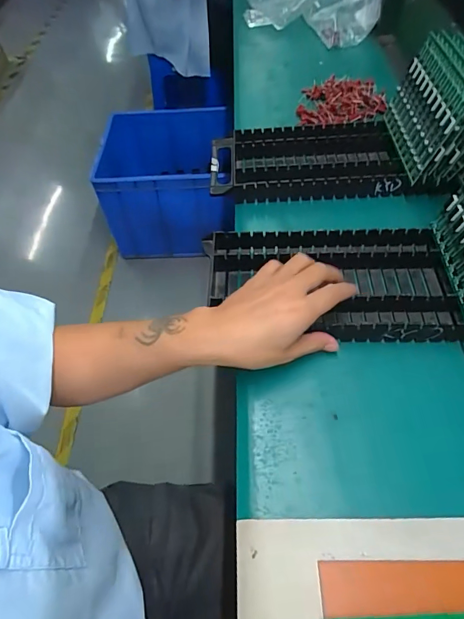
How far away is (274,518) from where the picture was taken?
0.33 meters

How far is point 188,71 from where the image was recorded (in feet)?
4.94

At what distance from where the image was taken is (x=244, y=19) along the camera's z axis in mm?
942

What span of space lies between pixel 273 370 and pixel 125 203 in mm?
1035

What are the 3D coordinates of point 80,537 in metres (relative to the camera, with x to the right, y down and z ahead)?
(-0.138, 0.207, 0.363)

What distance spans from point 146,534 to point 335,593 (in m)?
0.26

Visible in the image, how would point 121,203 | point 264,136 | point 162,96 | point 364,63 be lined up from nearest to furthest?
1. point 264,136
2. point 364,63
3. point 121,203
4. point 162,96

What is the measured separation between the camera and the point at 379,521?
322 millimetres

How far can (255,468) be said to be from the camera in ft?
1.16

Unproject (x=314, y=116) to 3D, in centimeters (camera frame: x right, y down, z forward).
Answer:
(13.8, -32.3, 65.0)

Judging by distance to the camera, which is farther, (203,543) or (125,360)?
(203,543)

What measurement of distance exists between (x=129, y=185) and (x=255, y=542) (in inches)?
43.11

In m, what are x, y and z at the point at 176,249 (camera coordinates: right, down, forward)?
(-0.203, -0.221, 1.422)

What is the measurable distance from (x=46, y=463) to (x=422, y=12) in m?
1.22

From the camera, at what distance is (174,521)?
1.644ft

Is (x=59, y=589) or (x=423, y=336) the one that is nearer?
(x=59, y=589)

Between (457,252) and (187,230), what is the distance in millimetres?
1023

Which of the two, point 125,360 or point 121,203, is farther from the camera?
point 121,203

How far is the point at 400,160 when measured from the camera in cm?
53.5

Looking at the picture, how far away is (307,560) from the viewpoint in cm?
31.2

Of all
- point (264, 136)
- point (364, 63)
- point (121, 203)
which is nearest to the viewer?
point (264, 136)

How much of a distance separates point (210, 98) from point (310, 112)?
959 mm

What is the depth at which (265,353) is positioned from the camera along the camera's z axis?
0.36 meters
